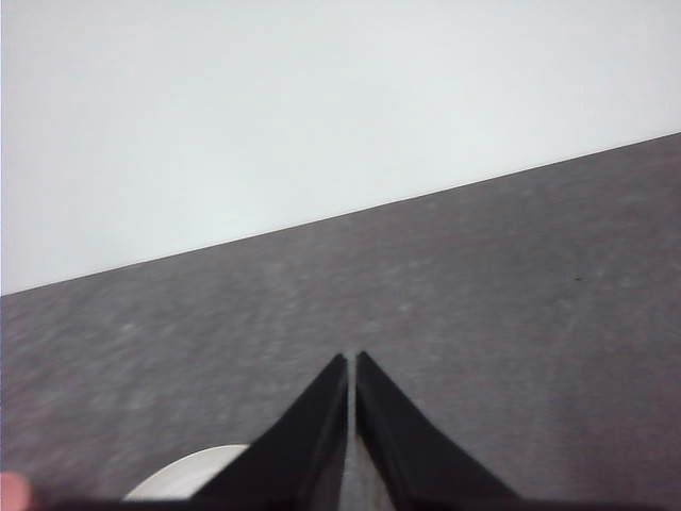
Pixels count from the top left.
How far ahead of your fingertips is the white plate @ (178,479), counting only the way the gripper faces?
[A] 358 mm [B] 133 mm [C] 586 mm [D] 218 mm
[D]

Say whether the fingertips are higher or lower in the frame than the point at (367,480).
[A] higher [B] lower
[A]

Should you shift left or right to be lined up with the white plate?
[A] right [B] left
[B]

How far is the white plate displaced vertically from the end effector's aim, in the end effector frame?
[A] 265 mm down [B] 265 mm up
[A]

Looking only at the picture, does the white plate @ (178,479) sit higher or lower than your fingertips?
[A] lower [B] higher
[A]

